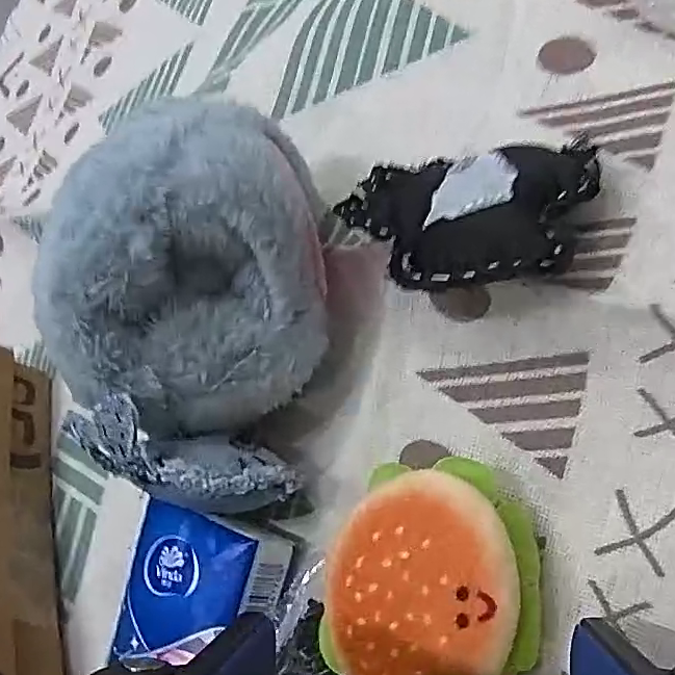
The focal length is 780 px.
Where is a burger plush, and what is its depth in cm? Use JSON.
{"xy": [434, 566], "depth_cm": 16.2}
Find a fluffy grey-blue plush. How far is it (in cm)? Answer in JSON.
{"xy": [174, 280], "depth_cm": 17.8}
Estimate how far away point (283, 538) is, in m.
0.219
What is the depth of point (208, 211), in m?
0.170
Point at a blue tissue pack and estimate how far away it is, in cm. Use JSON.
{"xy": [202, 571], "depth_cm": 20.6}
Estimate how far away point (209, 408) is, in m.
0.193
